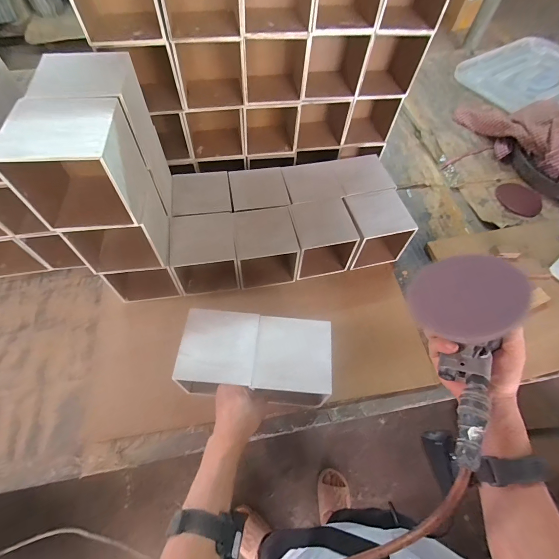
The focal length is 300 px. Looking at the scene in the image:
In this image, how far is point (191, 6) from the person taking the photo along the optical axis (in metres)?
0.502

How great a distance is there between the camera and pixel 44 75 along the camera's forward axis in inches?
15.16

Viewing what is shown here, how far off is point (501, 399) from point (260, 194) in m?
0.496

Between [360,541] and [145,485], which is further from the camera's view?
[145,485]

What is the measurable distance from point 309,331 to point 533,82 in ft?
4.562

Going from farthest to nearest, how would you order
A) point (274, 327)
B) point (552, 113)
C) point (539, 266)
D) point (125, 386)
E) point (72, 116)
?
point (552, 113) > point (539, 266) > point (125, 386) > point (274, 327) > point (72, 116)

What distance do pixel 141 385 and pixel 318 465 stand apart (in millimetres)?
1018

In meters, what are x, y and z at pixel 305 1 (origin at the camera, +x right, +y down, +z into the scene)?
(0.044, -0.467, 0.510)

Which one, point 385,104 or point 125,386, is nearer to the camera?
point 125,386

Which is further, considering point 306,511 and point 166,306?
point 306,511

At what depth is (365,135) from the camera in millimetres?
769

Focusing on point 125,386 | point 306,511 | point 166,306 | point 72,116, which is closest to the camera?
point 72,116

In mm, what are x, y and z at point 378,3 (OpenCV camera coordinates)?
(159, -443, 487)

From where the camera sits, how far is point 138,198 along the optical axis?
1.365 feet

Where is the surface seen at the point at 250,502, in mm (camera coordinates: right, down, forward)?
(-99, 773, 1055)

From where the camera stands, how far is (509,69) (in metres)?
1.167

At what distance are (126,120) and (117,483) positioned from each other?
1222mm

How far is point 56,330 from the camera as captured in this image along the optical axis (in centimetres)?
57.7

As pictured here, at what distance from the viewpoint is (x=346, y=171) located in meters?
0.638

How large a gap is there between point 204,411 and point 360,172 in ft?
1.812

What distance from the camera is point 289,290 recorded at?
644 millimetres

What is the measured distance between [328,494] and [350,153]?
1126 millimetres

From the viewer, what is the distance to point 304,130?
0.740 meters
